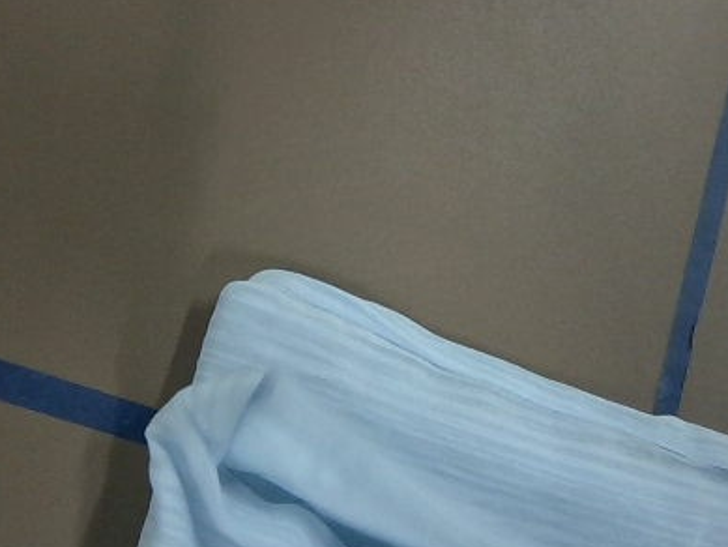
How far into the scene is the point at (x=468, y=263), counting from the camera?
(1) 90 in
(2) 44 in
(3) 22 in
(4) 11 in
4
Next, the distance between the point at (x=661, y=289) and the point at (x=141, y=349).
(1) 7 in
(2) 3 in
1
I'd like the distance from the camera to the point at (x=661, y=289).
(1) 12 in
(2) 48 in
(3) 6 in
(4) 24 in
1
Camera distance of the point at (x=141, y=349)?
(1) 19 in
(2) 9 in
2
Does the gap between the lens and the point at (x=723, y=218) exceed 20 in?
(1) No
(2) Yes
1
